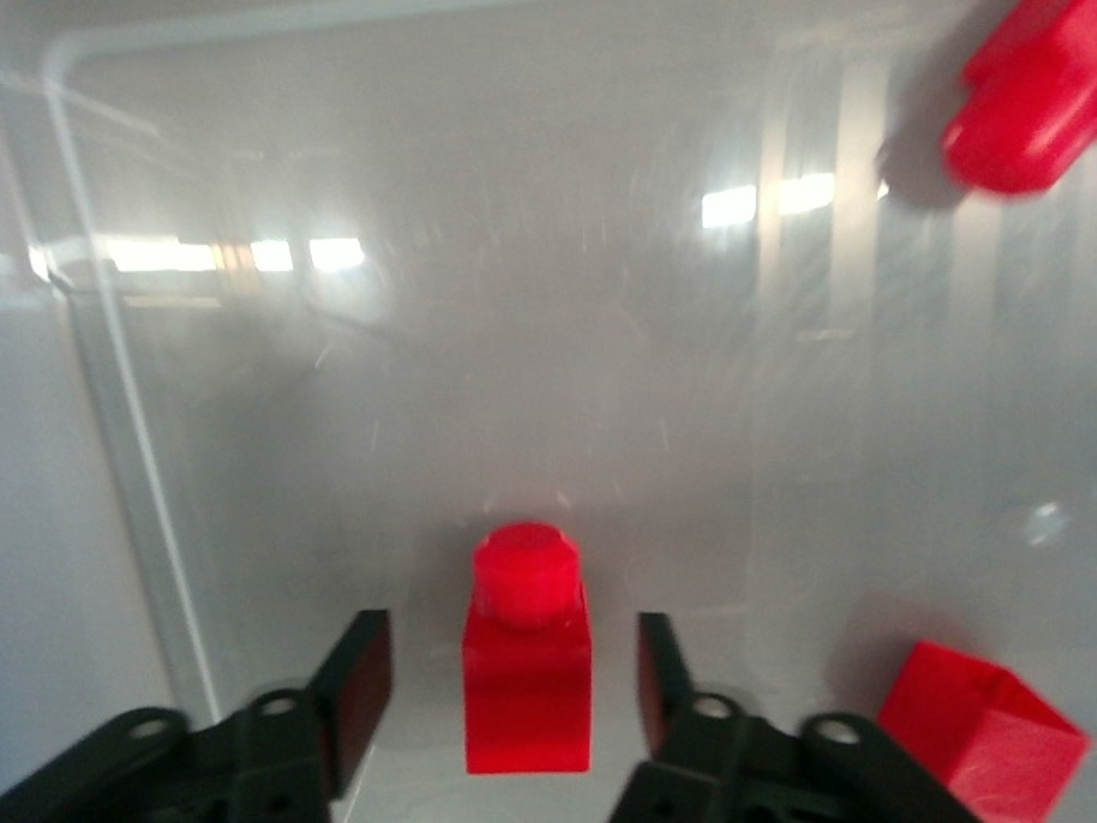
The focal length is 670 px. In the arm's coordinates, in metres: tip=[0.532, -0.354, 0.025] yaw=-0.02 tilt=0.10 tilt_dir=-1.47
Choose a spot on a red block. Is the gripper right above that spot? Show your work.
Red block: at (527, 648)
Where the gripper would land: (512, 670)
Error right in the image ≈ 0.004 m
Error up in the image ≈ 0.010 m
Image right, in the arm's axes = (cos(yaw), sin(yaw)) = (cos(-0.02), sin(-0.02)) = (1.000, -0.020)
Image up, in the arm's axes = (-sin(yaw), cos(yaw)) = (0.020, 1.000)
Move = error right × image right + error up × image up = 0.004 × (1.000, -0.020) + 0.010 × (0.020, 1.000) = (0.004, 0.010) m
Target = tip + move = (0.532, -0.354) + (0.004, 0.010) = (0.536, -0.344) m
Distance to move = √(0.004² + 0.010²) = 0.011 m
Lined up (within 0.02 m)? 0.011 < 0.02, so yes
